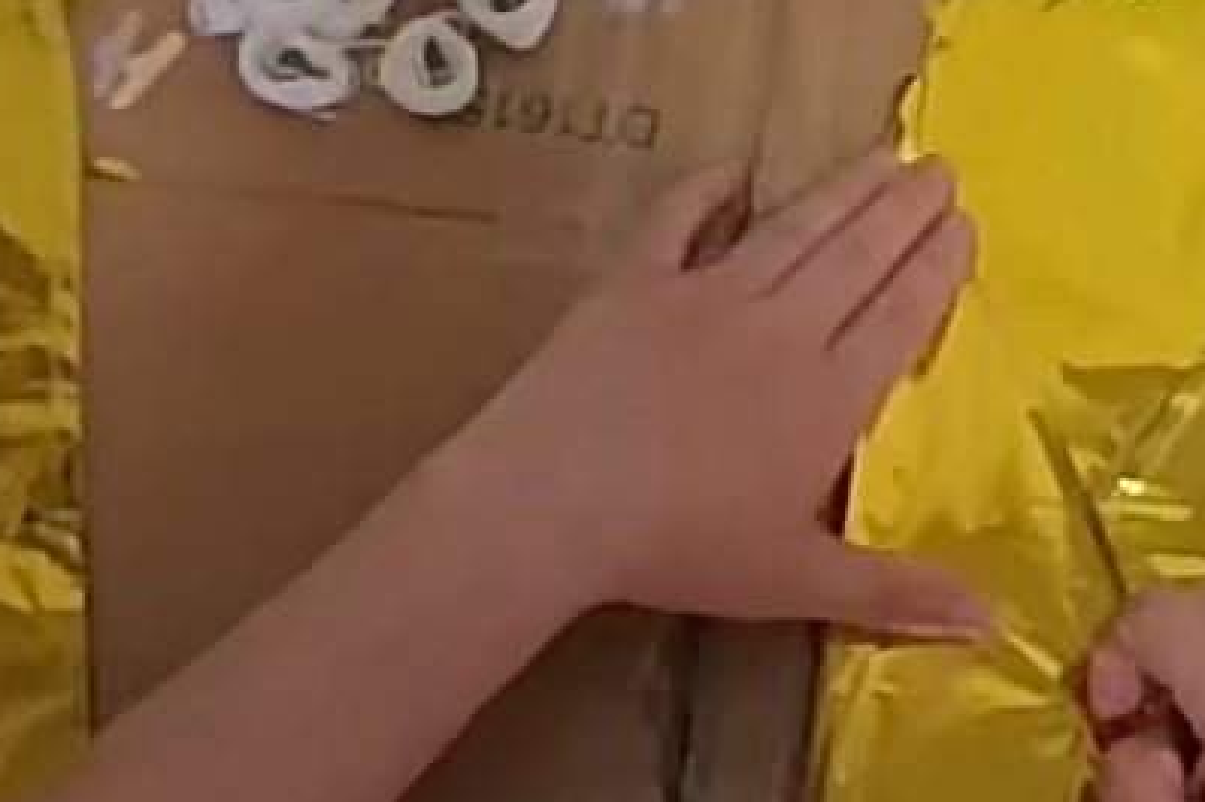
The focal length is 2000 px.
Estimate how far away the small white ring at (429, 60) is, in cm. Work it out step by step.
Edge pixels: (429, 14), (429, 119)
Physical size: about 2.8 cm
Size in the image = 119 - 14 = 105 px
Depth = focal length * physical size / size in the image = 2000 * 2.8 / 105 = 53.3 cm
